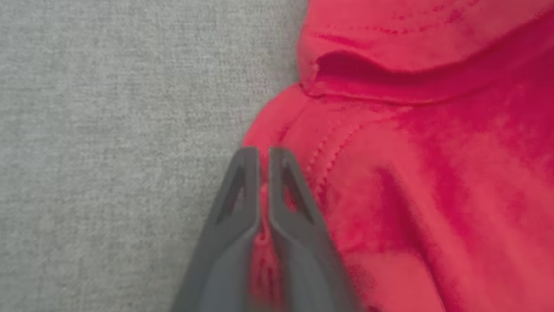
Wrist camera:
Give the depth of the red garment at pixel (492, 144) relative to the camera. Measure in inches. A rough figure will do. 4
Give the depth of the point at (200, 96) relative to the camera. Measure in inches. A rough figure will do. 5
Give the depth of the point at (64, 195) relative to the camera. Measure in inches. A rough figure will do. 4
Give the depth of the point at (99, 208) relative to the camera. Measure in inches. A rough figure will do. 4
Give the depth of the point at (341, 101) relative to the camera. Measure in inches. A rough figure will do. 5
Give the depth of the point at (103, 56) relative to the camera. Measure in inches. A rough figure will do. 5
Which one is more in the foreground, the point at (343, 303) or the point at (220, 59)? point at (343, 303)
